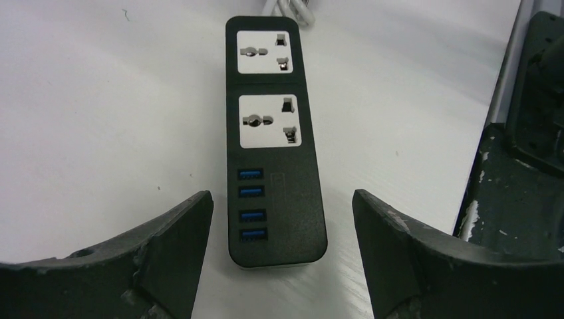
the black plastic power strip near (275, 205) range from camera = 14.4 centimeters
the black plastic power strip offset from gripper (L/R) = 0.4 centimeters left
